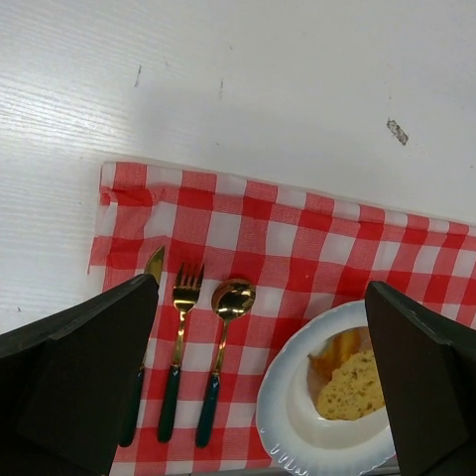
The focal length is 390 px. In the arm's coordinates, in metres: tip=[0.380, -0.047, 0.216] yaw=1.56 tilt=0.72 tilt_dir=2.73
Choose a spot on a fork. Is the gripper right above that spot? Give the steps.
Fork: at (187, 287)
Spot straight below the gripper: (194, 212)
Gap right in the picture ≈ -0.007 m
Gap up in the picture ≈ -0.067 m
Picture right, in the arm's axes = (cos(yaw), sin(yaw)) = (cos(1.56), sin(1.56)) = (0.011, 1.000)
Picture up, in the arm's axes = (-sin(yaw), cos(yaw)) = (-1.000, 0.011)
Move = gap right · picture right + gap up · picture up = -0.007 · (0.011, 1.000) + (-0.067) · (-1.000, 0.011) = (0.067, -0.008) m
New position = tip + move = (0.380, -0.047) + (0.067, -0.008) = (0.447, -0.055) m
Distance to move = √(0.067² + (-0.008)²) = 0.067 m
Lined up (within 0.02 m)? 0.067 ≥ 0.02, so no
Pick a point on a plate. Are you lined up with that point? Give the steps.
Plate: at (310, 445)
Spot straight below the gripper: (194, 212)
Gap right in the picture ≈ 0.107 m
Gap up in the picture ≈ -0.245 m
Picture right, in the arm's axes = (cos(yaw), sin(yaw)) = (cos(1.56), sin(1.56)) = (0.011, 1.000)
Picture up, in the arm's axes = (-sin(yaw), cos(yaw)) = (-1.000, 0.011)
Move = gap right · picture right + gap up · picture up = 0.107 · (0.011, 1.000) + (-0.245) · (-1.000, 0.011) = (0.246, 0.104) m
New position = tip + move = (0.380, -0.047) + (0.246, 0.104) = (0.626, 0.057) m
Distance to move = √(0.246² + 0.104²) = 0.267 m
Lined up (within 0.02 m)? 0.267 ≥ 0.02, so no
